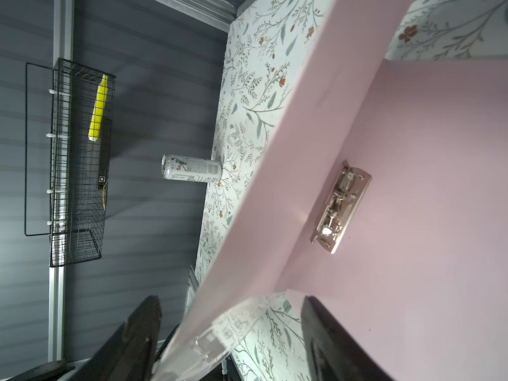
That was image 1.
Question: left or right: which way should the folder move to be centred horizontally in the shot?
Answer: Left.

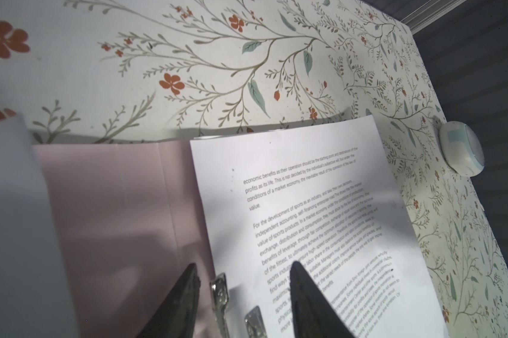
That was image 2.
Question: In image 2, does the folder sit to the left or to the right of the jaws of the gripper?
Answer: Left.

